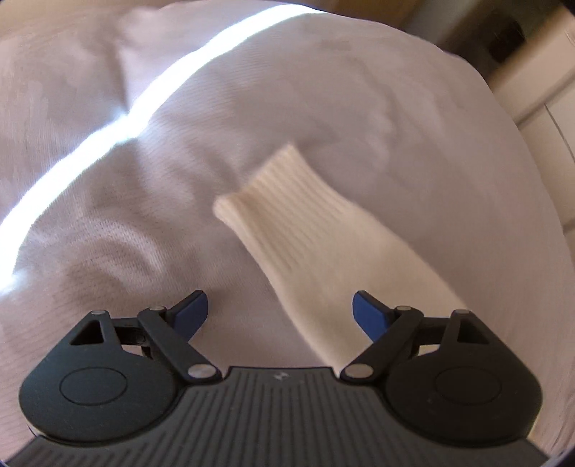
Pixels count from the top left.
the spot at pixel [360, 229] vs the spot at pixel [475, 259] farther: the spot at pixel [475, 259]
true distance the spot at pixel [313, 239] to the spot at pixel [161, 202]: 8.9 cm
farther one between the spot at pixel [313, 239] and the spot at pixel [161, 202]: the spot at pixel [313, 239]
